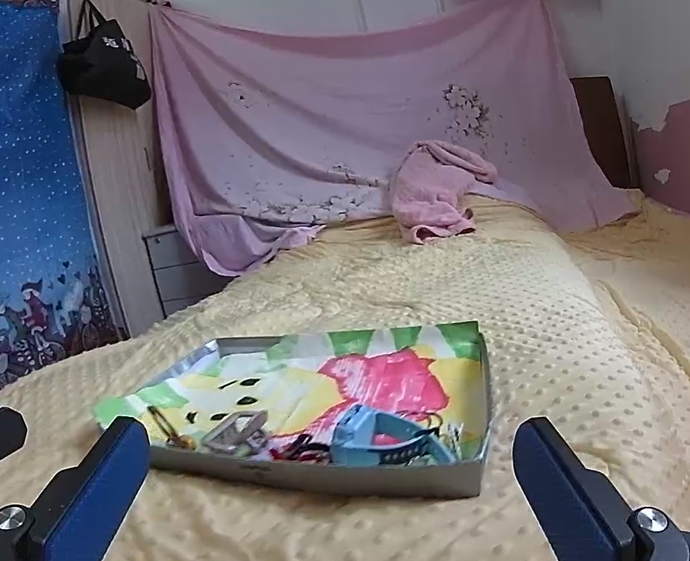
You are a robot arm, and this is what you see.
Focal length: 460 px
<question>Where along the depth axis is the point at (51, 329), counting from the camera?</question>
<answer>About 41.4 in</answer>
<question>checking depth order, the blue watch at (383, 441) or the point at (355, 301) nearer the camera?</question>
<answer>The blue watch at (383, 441)</answer>
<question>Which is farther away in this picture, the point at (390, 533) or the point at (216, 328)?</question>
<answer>The point at (216, 328)</answer>
